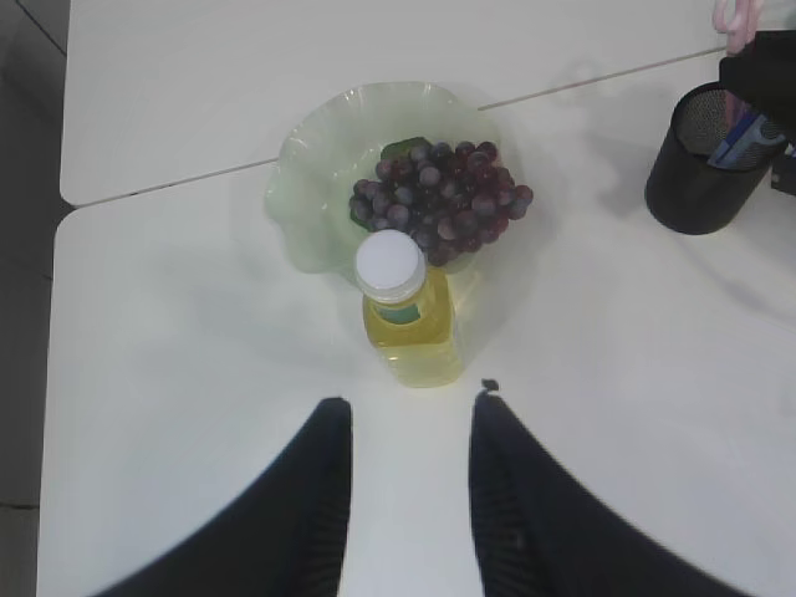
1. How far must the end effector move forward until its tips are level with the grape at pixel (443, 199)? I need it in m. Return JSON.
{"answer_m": 0.405}
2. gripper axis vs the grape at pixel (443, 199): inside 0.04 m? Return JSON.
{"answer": false}
